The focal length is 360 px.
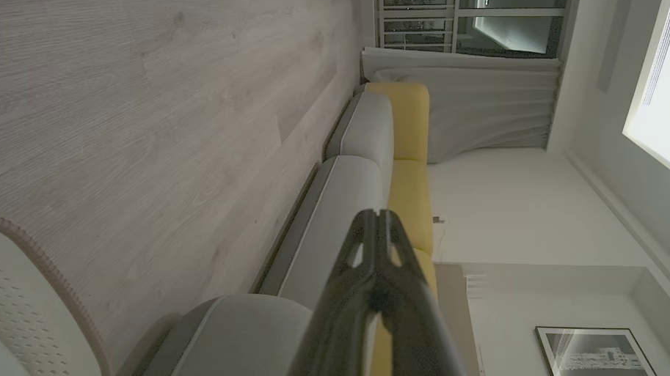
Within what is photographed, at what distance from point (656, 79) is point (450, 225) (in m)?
2.140

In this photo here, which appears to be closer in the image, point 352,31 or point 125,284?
point 125,284

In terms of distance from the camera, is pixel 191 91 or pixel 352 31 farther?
pixel 352 31

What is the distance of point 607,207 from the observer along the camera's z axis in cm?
285.8

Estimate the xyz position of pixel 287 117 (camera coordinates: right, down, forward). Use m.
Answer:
(-0.191, -0.287, 1.486)

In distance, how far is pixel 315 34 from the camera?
187.6cm

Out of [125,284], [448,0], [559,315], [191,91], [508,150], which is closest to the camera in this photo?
[125,284]

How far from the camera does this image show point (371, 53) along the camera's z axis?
341.2cm

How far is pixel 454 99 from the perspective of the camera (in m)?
3.484

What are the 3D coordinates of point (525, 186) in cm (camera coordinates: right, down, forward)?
(179.0, -1.2, 319.2)

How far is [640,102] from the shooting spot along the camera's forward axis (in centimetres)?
269.5

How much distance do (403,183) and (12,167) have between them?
2.405 meters

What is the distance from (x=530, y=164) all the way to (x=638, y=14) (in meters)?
1.703

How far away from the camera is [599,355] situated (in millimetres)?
2031

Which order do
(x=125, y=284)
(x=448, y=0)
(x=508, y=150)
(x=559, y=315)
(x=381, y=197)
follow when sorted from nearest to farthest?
(x=125, y=284)
(x=381, y=197)
(x=559, y=315)
(x=448, y=0)
(x=508, y=150)

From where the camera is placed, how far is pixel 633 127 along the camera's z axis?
2.762 meters

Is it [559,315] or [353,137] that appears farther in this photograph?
[559,315]

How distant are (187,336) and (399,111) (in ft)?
8.359

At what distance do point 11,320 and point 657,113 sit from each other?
3894 mm

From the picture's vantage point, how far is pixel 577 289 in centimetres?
242.3

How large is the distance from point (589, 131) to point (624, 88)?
62.1 cm

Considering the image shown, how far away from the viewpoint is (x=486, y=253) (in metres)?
2.473

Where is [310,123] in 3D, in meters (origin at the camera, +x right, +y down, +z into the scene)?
(-0.120, -0.327, 1.837)
